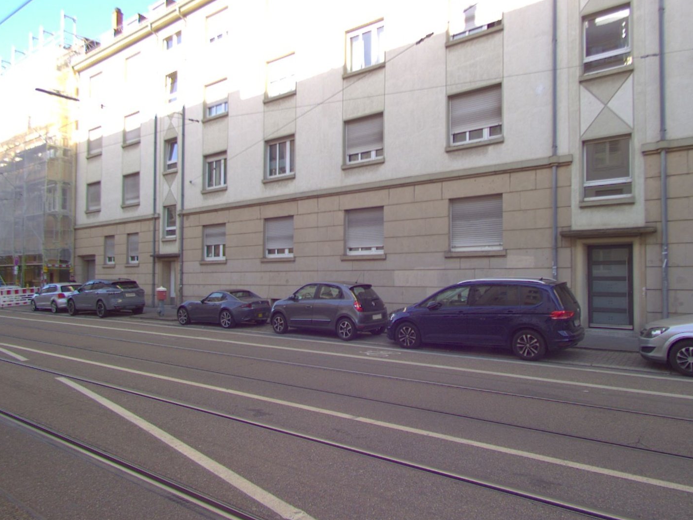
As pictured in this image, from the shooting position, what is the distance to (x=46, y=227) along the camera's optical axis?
30680mm

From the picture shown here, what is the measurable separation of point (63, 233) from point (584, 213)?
2902 centimetres

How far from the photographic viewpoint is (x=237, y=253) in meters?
21.2

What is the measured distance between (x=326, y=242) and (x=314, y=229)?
779mm

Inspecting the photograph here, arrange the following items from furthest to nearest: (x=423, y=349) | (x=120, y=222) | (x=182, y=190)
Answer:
(x=120, y=222), (x=182, y=190), (x=423, y=349)

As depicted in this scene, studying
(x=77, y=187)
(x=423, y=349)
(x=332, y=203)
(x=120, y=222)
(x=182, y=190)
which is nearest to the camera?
(x=423, y=349)

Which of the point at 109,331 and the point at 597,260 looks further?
the point at 109,331

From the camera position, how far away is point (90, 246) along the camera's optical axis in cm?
2903

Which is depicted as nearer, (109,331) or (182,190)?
(109,331)

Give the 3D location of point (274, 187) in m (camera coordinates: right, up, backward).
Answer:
(-2.96, 2.89, -20.07)

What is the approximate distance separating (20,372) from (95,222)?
77.3 ft

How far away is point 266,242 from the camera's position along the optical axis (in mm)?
20384

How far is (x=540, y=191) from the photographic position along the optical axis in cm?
1382

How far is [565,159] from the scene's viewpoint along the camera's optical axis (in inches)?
527

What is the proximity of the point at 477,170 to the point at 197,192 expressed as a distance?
13.8 meters

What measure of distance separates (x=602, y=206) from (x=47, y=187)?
1240 inches

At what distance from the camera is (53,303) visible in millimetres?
23489

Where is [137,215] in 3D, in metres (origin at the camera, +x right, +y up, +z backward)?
(-11.21, 2.34, -26.09)

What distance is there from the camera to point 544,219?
45.1 feet

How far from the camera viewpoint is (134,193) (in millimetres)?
26774

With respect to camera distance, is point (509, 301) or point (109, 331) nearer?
point (509, 301)

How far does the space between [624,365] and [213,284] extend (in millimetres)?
17043

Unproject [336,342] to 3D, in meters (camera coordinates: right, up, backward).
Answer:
(-0.27, -2.10, -12.76)
